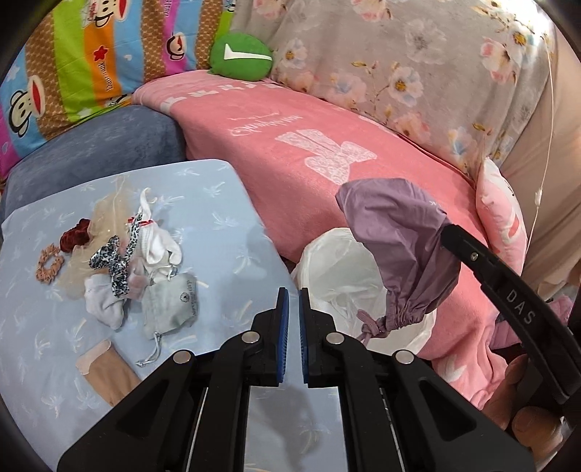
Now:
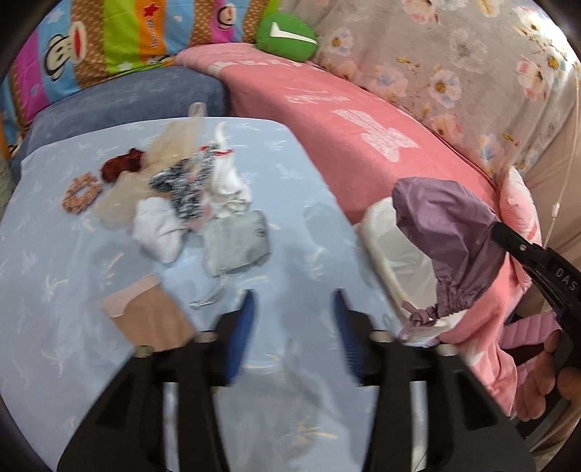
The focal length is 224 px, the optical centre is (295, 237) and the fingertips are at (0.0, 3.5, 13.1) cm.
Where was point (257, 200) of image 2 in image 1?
[189, 258]
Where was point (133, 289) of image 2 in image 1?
[94, 351]
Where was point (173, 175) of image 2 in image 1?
[106, 253]
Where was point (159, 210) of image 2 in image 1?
[100, 286]
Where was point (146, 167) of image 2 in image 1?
[92, 240]
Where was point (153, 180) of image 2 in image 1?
[91, 261]
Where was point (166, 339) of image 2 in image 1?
[120, 391]
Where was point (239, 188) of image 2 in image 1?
[168, 252]
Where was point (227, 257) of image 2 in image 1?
[159, 322]
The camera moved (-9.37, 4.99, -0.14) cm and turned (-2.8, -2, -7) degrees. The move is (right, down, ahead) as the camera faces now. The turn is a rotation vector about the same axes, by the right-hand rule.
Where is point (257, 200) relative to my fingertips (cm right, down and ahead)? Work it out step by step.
In image 1: (189, 258)
Lens distortion: too large to triangulate
Estimated depth ≈ 31.1 cm
Right of the camera = (x - centre x) · depth / focal length = (257 - 295) · 31.1 / 224 = -5.3 cm
Down from the camera = (y - centre y) · depth / focal length = (200 - 237) · 31.1 / 224 = -5.1 cm
From the fingertips = (right, down, depth) - fingertips = (-5.3, -5.1, 31.1) - (0.0, 3.5, 13.1) = (-5.3, -8.6, 18.0) cm
Between the fingers? no
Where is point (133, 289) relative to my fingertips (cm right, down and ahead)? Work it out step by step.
In image 1: (94, 351)
Lens distortion: too large to triangulate
Estimated depth ≈ 18.3 cm
Right of the camera ≈ -16.8 cm
Down from the camera ≈ 5.3 cm
From the fingertips = (right, down, depth) - fingertips = (-16.8, 5.3, 18.3) - (0.0, 3.5, 13.1) = (-16.8, 1.8, 5.2) cm
Between the fingers? no
